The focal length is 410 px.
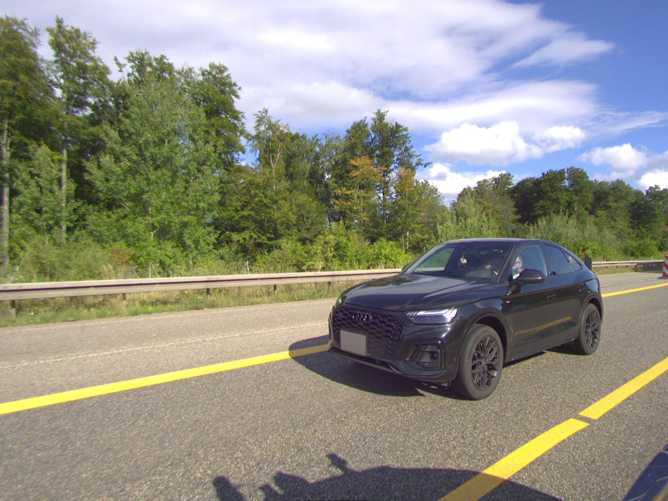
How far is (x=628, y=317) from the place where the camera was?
8.89 m

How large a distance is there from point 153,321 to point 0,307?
3064 mm

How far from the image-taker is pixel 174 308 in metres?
9.89

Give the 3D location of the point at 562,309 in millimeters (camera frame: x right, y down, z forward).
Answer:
(2869, 706, 5168)

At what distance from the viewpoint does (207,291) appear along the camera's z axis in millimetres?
11002

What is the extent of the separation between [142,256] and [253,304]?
10661 mm

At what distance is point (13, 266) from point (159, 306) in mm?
3309

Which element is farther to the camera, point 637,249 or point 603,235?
point 603,235

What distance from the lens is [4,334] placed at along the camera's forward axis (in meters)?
6.96

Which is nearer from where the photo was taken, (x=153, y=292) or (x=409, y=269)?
(x=409, y=269)

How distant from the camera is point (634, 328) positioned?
766 cm

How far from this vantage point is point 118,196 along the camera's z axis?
20.4 m

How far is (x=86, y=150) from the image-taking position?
52.8 metres

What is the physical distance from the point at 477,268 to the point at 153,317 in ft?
21.0

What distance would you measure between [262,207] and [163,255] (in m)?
26.7

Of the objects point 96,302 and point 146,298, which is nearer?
point 96,302

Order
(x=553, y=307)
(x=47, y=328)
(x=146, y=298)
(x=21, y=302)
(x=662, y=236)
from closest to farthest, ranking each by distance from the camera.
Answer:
(x=553, y=307)
(x=47, y=328)
(x=21, y=302)
(x=146, y=298)
(x=662, y=236)

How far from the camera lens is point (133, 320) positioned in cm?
824

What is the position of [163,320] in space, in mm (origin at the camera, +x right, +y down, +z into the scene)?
(-3378, 1334, 8264)

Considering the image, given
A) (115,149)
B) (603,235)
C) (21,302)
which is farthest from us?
(603,235)

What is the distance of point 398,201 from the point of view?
6144cm

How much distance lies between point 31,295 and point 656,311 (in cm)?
1376

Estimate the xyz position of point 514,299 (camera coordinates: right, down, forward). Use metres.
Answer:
(1.96, 0.51, 4.47)
